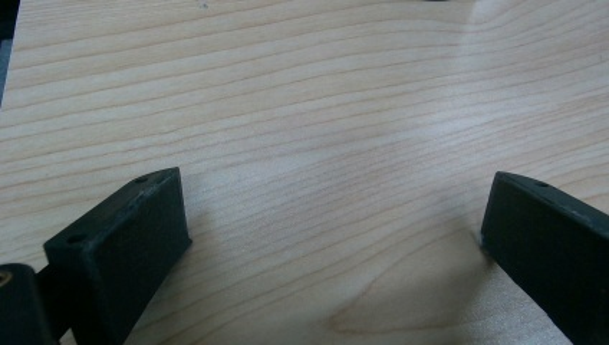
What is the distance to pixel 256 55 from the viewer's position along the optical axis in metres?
0.132

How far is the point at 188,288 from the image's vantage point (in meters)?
0.094

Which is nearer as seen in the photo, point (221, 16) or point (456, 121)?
point (456, 121)

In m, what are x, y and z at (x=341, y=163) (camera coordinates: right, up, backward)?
(0.013, 0.003, -0.111)

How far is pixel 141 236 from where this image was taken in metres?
0.067

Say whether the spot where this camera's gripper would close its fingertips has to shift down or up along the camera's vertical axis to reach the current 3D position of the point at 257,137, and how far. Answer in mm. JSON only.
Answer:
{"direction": "up", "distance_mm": 21}

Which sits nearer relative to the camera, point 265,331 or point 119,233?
point 119,233

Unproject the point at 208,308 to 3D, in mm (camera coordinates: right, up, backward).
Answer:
(-28, -40, -91)

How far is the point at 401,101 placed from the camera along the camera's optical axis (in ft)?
0.402

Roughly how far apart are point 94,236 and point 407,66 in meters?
0.123

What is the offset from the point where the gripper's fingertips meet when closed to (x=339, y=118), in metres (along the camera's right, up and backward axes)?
(0.004, 0.028, -0.006)

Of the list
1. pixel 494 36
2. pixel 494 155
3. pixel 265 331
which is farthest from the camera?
pixel 494 36

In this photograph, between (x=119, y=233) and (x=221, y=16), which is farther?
(x=221, y=16)

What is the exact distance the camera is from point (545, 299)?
0.069m

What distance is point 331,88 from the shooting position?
0.125m

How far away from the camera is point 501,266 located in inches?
3.49

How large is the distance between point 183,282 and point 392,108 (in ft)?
0.314

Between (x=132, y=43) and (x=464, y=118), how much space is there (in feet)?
0.462

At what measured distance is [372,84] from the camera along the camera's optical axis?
0.413ft

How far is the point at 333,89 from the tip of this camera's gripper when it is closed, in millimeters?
42

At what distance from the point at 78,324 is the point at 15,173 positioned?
0.270 ft

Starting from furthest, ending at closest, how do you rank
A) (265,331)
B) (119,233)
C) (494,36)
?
(494,36)
(265,331)
(119,233)

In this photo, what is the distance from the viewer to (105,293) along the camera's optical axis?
0.058 meters

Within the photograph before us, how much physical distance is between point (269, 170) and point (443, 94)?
0.248ft

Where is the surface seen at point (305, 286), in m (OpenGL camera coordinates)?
(0.000, -0.034, -0.094)

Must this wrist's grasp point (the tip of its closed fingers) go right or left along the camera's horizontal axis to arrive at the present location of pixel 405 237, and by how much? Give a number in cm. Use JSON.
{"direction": "right", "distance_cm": 2.3}

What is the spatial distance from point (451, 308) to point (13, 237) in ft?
0.455
